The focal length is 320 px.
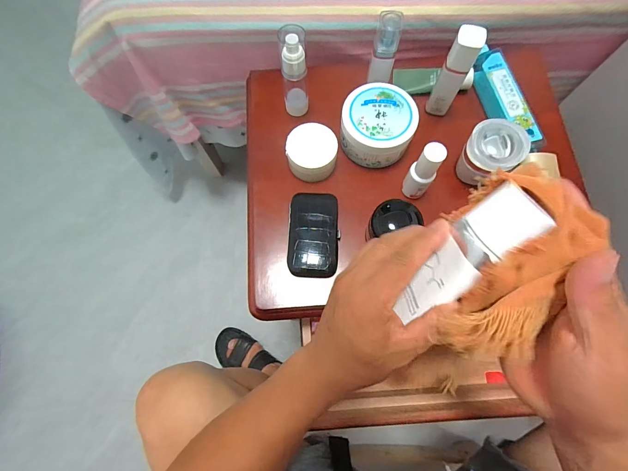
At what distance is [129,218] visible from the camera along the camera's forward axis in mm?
1011

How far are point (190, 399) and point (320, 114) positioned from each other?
1.343 ft

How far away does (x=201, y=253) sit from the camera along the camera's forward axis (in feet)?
3.012

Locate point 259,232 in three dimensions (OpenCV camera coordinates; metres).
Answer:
(-0.071, -0.004, 0.419)

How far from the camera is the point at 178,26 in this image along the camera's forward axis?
18.94 inches

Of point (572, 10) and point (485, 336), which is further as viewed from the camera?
point (572, 10)

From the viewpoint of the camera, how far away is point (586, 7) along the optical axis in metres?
0.467

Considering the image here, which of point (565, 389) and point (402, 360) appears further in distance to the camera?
point (402, 360)

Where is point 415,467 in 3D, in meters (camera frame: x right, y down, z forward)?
(0.213, 0.486, 0.667)

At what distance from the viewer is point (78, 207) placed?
1048 millimetres

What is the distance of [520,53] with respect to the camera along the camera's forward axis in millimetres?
488

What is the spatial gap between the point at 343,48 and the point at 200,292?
2.260 ft

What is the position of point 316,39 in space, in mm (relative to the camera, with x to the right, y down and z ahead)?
(4, -305, 497)

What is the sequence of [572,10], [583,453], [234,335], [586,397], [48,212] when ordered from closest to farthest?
[586,397]
[583,453]
[572,10]
[234,335]
[48,212]

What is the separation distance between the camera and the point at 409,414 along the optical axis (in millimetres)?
427

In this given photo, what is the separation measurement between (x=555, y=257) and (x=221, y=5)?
549 mm

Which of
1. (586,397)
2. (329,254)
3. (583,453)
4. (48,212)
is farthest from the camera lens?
(48,212)

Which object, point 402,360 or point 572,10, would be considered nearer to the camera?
point 402,360

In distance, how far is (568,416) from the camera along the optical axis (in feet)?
0.659

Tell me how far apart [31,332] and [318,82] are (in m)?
1.057

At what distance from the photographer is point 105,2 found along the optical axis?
46.0cm

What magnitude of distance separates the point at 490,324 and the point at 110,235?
3.605 ft

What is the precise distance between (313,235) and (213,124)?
42.5 centimetres
